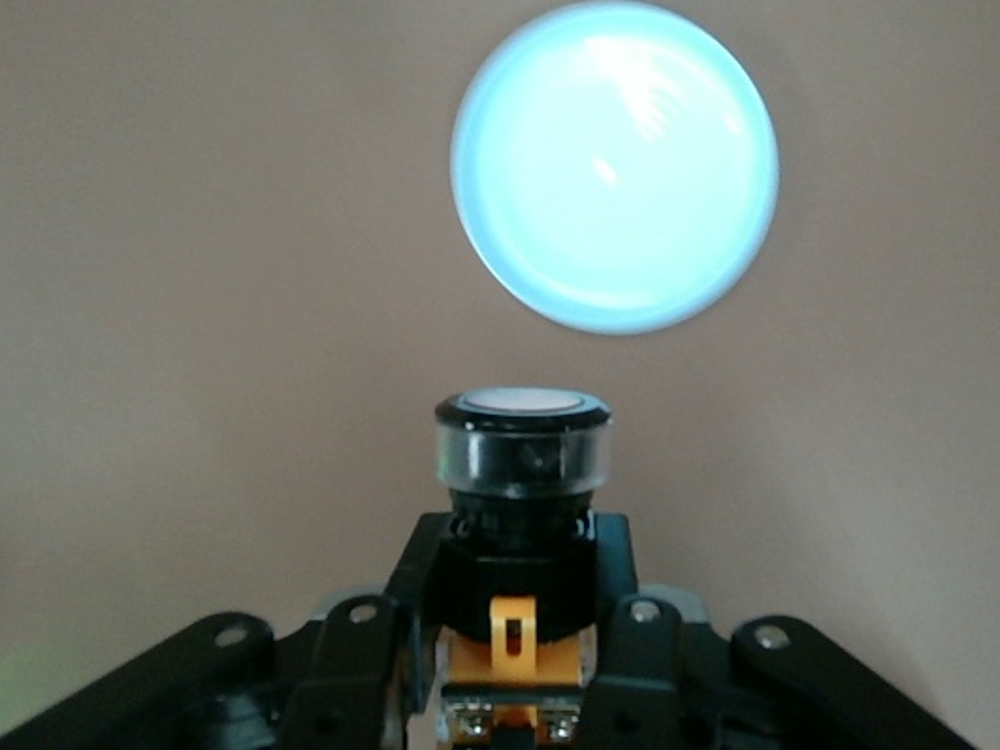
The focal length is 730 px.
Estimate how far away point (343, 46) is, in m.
0.446
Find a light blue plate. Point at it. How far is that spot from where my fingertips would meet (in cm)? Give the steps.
Where the fingertips would meet: pixel (521, 581), depth ≈ 16.4 cm
Light blue plate: pixel (618, 157), depth ≈ 43.5 cm
Forward = object depth - fingertip depth = 43.5 - 16.4 = 27.1 cm
Right of the fingertips ≈ 4.1 cm
Down from the fingertips ≈ -15.1 cm
Total distance = √(forward² + right² + down²) = √(27.1² + 4.1² + (-15.1)²) = 31.3 cm
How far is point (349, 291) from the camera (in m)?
0.466
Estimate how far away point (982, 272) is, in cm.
42.9
